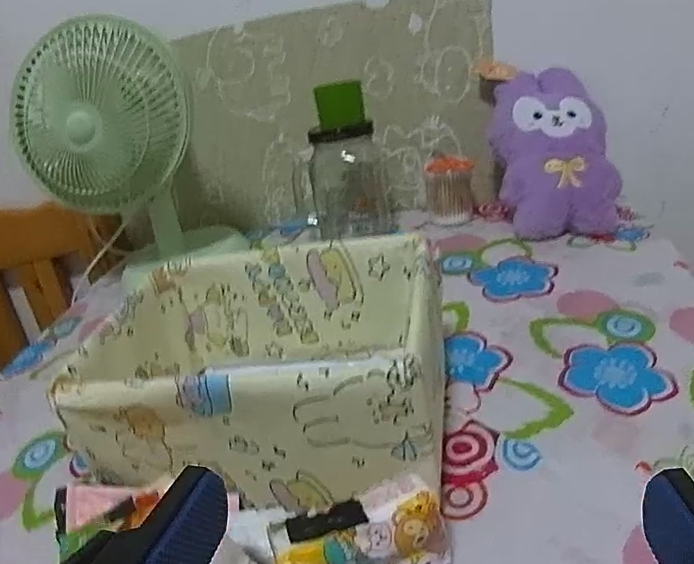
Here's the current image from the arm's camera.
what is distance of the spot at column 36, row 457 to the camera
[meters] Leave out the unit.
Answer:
0.365
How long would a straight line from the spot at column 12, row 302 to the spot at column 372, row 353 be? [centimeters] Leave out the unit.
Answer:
81.7
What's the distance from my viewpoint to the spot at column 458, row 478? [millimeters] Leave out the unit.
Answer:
281
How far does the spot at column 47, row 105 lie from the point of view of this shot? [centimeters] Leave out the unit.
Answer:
49.2
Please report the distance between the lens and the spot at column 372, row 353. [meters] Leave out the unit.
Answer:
0.381
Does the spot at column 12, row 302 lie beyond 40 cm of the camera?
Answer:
Yep
